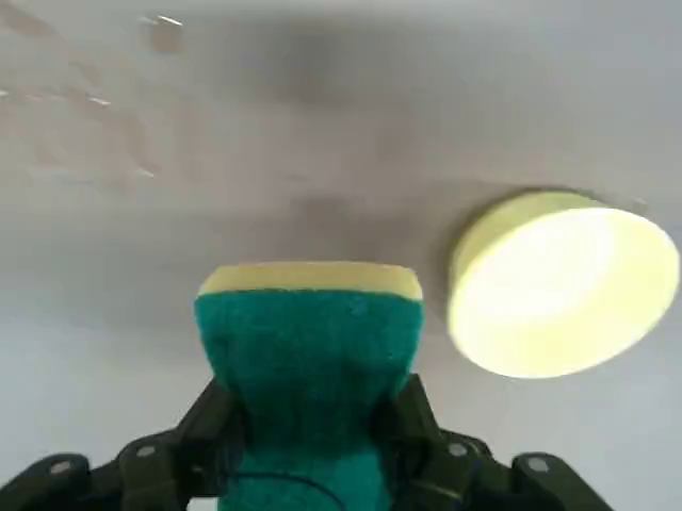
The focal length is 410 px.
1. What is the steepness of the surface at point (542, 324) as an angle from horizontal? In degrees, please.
60 deg
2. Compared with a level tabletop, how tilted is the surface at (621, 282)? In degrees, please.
77 deg
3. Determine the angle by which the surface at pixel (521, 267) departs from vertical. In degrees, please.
83 deg
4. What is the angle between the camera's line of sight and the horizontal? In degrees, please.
56 deg
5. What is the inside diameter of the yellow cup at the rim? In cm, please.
10.9 cm
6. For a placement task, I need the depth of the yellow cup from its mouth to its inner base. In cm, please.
4.0 cm
